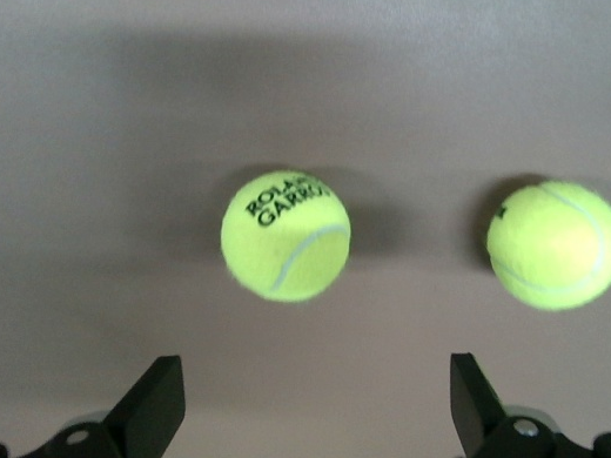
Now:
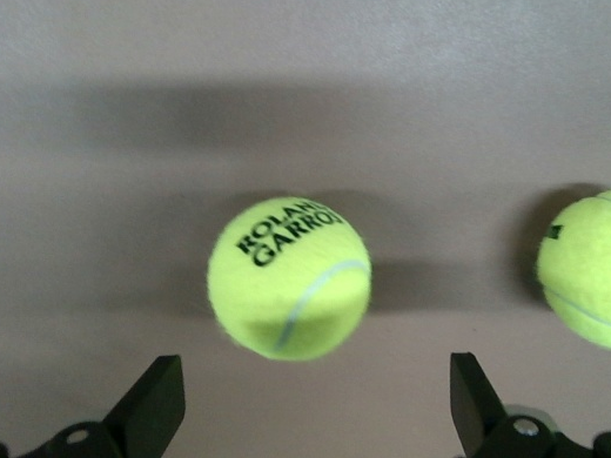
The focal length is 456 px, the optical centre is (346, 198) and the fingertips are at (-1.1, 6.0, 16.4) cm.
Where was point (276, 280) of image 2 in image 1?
[275, 237]
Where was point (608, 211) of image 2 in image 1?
[541, 199]
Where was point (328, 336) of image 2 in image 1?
[314, 284]
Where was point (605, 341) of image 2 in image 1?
[530, 300]
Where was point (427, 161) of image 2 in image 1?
[404, 145]
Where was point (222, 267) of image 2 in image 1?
[233, 224]
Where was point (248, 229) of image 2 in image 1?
[255, 196]
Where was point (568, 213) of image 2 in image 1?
[512, 198]
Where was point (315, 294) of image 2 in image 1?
[305, 250]
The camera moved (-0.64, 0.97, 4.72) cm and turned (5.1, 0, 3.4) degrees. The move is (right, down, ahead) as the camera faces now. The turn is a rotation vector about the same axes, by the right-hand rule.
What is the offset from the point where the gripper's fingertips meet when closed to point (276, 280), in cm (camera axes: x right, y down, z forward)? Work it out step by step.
In image 1: (275, 237)
Lens distortion: small
Without the rotation = (275, 237) rotated by (-5.1, 0, -3.4) degrees = (278, 283)
Disparity in y = 283 - 280 = 3 px, too small to triangulate
Depth ≈ 16.6 cm
Right of the camera = (x - centre x) * depth / focal length = (276 - 346) * 16.6 / 456 = -2.5 cm
Down from the camera = (y - centre y) * depth / focal length = (280 - 198) * 16.6 / 456 = 3.0 cm
Offset = (right, down, depth) - fingertips = (-2.5, 3.0, 16.6) - (-1.1, 6.0, 16.4) = (-1.4, -3.0, 0.2) cm
Would the fingertips close on that exact spot? no
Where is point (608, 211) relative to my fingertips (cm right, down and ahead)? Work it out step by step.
In image 1: (541, 199)
Lens distortion: small
Without the rotation = (541, 199) rotated by (-5.1, 0, -3.4) degrees = (543, 228)
Disparity in x = 543 - 608 = -65 px
Pixels from centre = 543 - 346 = 197 px
Depth = (focal length * move right - pixels from centre * move ahead) / disparity = (456 * (-0.64) - 197 * 4.72) / (-65) = (-291.84 - 929.84) / (-65) = -1221.68 / (-65) = 18.8 cm
Right of the camera = (x - centre x) * depth / focal length = (608 - 346) * 18.8 / 456 = 10.8 cm
Down from the camera = (y - centre y) * depth / focal length = (211 - 198) * 18.8 / 456 = 0.5 cm
Offset = (right, down, depth) - fingertips = (10.8, 0.5, 18.8) - (-1.1, 6.0, 16.4) = (11.9, -5.5, 2.4) cm
Would the fingertips close on that exact spot? no
